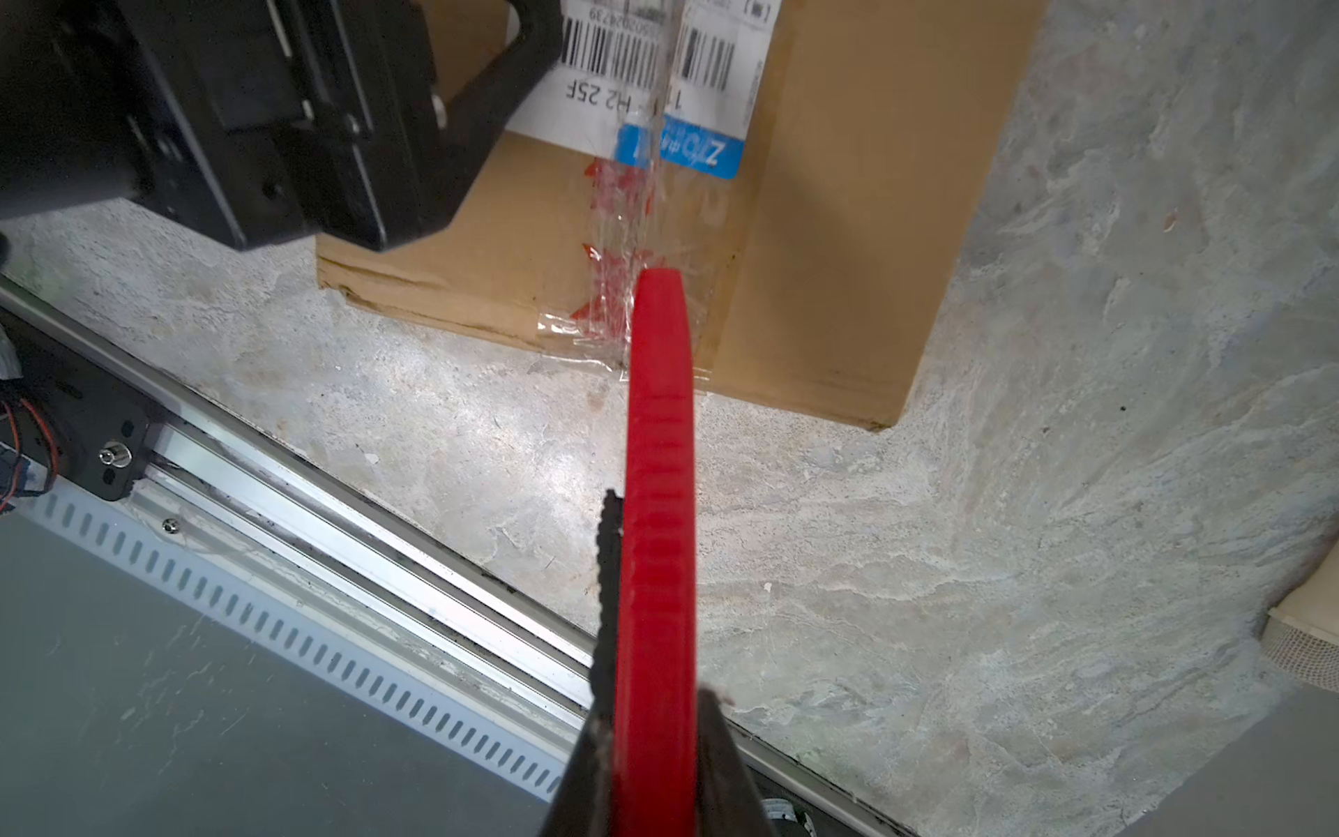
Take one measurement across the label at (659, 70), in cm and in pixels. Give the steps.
Real size: about 5.7 cm
Endpoints: (562, 46), (757, 95)
Size in the image = sqrt((757 - 562)^2 + (95 - 46)^2) = 201 px
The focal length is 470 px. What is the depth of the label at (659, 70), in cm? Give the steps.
Distance = focal length * real size / size in the image = 470 * 5.7 / 201 = 13.3 cm
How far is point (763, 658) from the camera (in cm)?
34.6
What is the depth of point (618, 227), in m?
0.149
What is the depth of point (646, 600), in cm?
6.9
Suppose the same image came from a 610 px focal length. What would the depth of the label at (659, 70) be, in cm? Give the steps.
Distance = focal length * real size / size in the image = 610 * 5.7 / 201 = 17.3 cm
